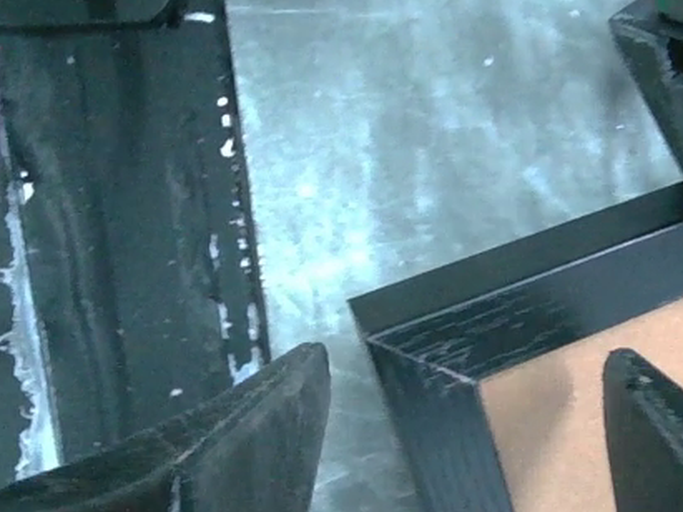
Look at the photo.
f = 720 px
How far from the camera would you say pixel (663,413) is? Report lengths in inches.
about 3.8 in
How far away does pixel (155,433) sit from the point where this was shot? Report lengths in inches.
about 4.1 in
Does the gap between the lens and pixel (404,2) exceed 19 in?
no
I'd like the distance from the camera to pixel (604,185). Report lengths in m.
about 0.242 m
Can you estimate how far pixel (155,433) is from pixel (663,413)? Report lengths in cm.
about 7.1 cm
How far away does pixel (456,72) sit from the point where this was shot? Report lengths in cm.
about 23.8 cm
